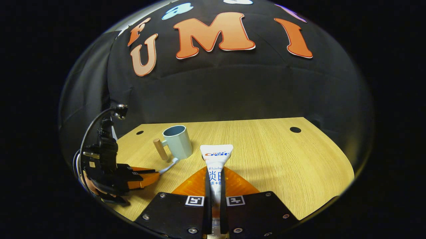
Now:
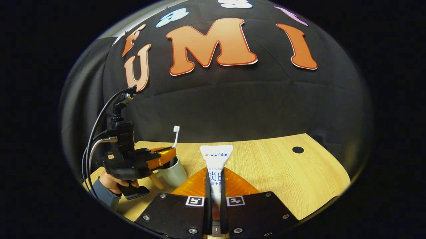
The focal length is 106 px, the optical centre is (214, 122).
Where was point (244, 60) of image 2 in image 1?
[243, 46]
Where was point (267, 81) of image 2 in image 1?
[264, 65]
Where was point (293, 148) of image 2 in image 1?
[291, 128]
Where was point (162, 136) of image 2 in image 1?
[166, 117]
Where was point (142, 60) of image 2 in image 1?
[150, 47]
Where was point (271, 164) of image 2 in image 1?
[269, 139]
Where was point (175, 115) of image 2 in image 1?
[179, 95]
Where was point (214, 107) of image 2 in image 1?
[216, 86]
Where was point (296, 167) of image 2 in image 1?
[294, 143]
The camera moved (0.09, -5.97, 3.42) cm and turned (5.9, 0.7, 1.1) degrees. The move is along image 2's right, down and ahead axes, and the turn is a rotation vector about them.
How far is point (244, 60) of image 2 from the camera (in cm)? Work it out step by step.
Same point in image 1: (243, 46)
Lens distortion: too large to triangulate
Depth by eye ~ 30.6 cm
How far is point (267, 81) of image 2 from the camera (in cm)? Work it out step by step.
Same point in image 1: (264, 65)
Lens distortion: too large to triangulate
Depth by eye ~ 32.7 cm
